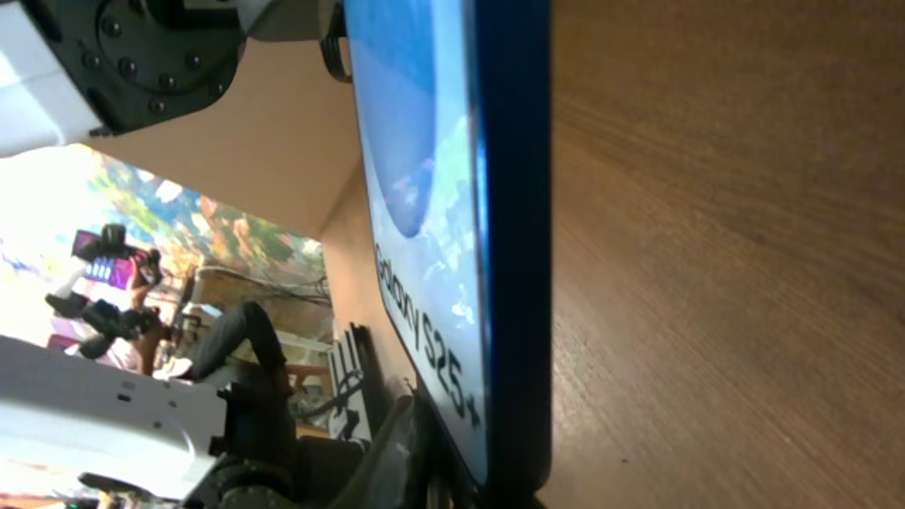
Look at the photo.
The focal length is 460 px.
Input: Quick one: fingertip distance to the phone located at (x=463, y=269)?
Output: 2.2 in
